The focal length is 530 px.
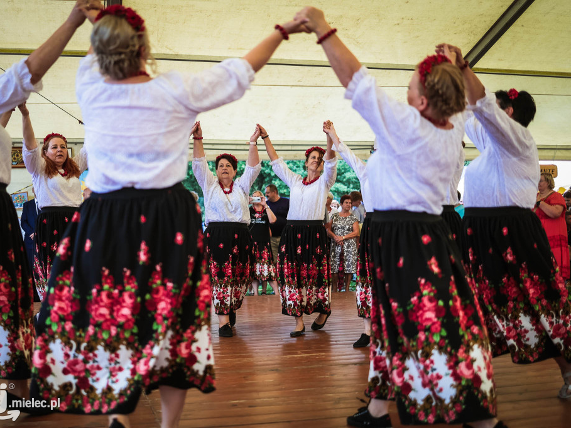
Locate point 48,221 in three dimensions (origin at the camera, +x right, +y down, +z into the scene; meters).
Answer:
(-1.79, 0.05, 3.96)

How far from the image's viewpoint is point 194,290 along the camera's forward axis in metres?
1.75

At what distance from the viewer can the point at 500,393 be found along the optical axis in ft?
8.68

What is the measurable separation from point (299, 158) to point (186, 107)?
657 centimetres

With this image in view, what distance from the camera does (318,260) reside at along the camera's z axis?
462cm

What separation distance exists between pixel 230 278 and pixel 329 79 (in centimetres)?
386

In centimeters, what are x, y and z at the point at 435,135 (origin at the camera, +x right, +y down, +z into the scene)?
(51, -27, 182)

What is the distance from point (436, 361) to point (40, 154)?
9.77ft

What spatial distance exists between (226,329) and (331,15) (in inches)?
158

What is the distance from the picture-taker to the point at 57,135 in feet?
13.5

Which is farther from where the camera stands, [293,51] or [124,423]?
[293,51]

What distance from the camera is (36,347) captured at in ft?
5.51

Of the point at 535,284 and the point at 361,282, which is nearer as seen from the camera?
the point at 535,284

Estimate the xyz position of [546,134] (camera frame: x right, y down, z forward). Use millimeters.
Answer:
(4148, -1262, 8479)

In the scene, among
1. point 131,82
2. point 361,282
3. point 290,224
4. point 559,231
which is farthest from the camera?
point 559,231

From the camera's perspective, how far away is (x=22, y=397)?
2.29 meters

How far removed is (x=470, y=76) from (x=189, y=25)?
4.77 metres

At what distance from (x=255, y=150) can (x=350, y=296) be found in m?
3.71

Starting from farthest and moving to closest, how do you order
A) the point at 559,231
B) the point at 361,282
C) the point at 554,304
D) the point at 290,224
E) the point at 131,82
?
the point at 559,231 > the point at 290,224 > the point at 361,282 > the point at 554,304 > the point at 131,82

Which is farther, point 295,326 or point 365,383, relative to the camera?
point 295,326

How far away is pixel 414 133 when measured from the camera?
1.77m

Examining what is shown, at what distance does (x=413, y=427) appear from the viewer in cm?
234

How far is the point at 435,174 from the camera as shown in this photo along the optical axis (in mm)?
1859
